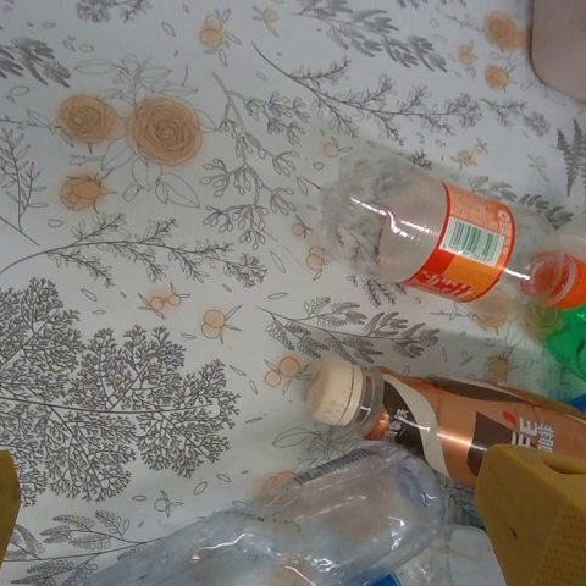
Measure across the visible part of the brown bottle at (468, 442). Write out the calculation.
Real size ≈ 5.0 cm
Edge pixels: (462, 482), (478, 381)
Size in the image = √((478 − 462)² + (482 − 381)²) = 102 px
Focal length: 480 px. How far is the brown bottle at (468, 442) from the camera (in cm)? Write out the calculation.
Distance = focal length × real size ÷ size in the image = 480 × 5.0 ÷ 102 = 23.5 cm
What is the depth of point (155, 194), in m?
0.252
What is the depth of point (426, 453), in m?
0.232
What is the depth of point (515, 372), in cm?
29.8
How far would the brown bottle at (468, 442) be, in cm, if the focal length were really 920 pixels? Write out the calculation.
Distance = focal length × real size ÷ size in the image = 920 × 5.0 ÷ 102 = 45.1 cm
